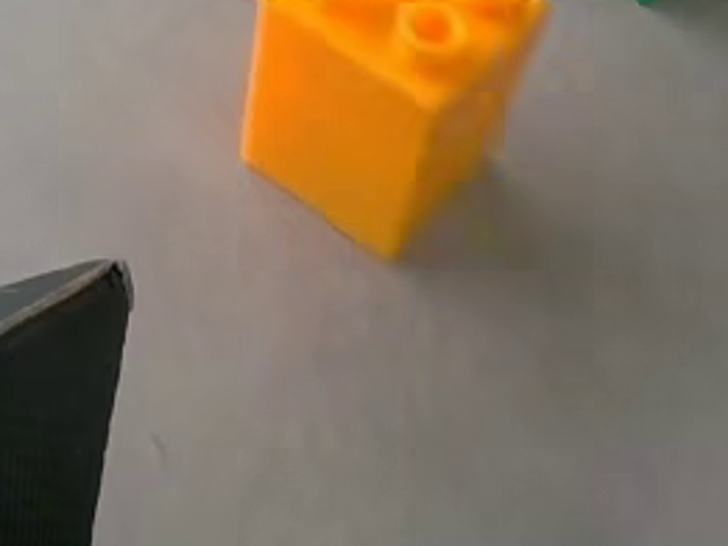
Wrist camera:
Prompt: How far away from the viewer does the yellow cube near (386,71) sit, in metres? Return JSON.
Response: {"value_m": 0.147}

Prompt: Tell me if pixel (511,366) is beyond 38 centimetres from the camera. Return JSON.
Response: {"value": false}

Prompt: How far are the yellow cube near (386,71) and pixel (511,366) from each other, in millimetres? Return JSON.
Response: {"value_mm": 48}

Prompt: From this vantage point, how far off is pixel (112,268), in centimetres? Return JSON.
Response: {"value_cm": 9.8}

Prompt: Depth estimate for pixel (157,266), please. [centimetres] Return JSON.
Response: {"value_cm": 16.3}

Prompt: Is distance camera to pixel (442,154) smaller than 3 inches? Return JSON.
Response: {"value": false}

